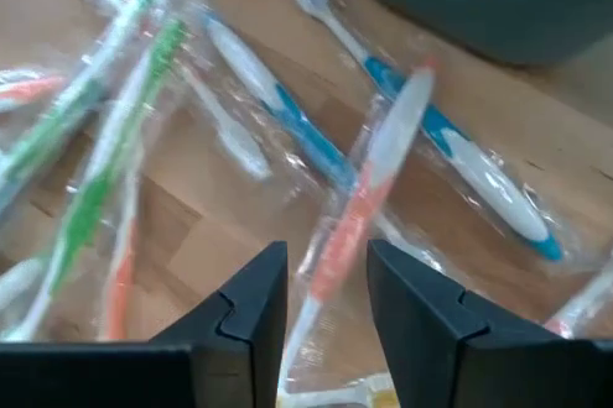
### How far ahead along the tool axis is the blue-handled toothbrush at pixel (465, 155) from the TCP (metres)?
0.069

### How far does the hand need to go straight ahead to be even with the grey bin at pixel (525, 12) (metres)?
0.061

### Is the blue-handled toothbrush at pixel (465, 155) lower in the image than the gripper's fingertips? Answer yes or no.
no

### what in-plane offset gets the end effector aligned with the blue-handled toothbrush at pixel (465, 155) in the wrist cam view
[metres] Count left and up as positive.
-0.062, 0.008

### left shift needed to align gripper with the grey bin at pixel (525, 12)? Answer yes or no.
no

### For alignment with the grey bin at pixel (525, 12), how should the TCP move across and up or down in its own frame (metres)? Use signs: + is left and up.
-0.072, 0.064

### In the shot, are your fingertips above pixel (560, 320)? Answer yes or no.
yes

